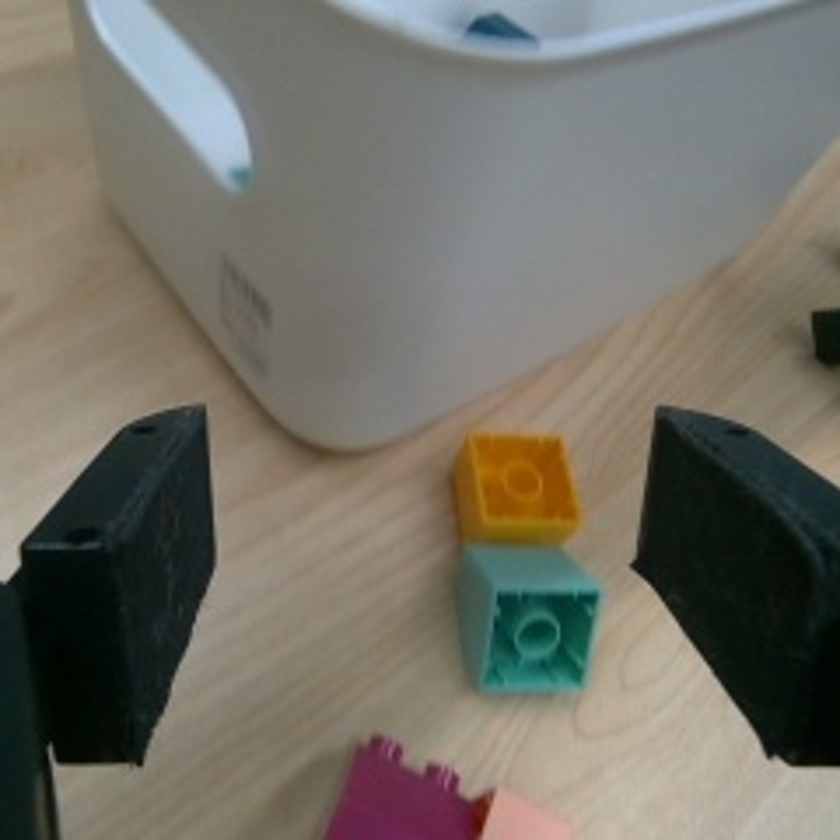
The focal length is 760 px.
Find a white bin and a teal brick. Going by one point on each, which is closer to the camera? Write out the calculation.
White bin: pixel (411, 197), depth: about 14.9 cm
Teal brick: pixel (526, 589), depth: about 20.2 cm
Depths: 14.9 < 20.2
Closer to the camera: white bin
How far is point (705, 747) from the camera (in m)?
0.219
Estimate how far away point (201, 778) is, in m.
0.192
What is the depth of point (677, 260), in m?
0.276
